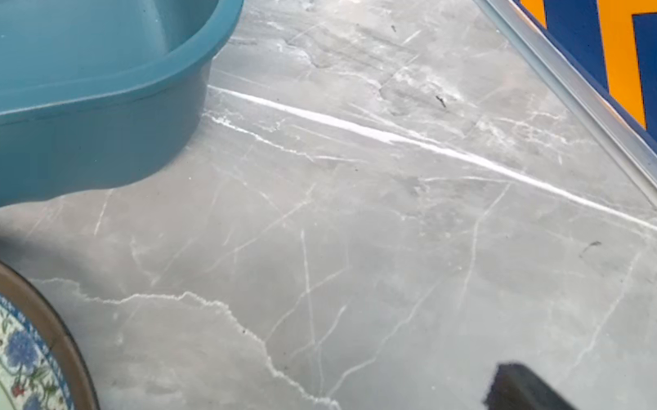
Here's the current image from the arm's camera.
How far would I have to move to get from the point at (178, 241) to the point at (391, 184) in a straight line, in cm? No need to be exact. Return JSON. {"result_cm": 9}
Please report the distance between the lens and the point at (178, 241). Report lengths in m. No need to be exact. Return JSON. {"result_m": 0.20}
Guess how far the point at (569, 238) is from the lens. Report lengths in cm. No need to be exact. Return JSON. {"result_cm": 24}
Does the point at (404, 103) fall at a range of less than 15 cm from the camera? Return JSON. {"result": false}
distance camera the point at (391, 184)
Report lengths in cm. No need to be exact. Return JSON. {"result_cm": 23}
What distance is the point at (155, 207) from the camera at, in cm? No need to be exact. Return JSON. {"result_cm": 20}
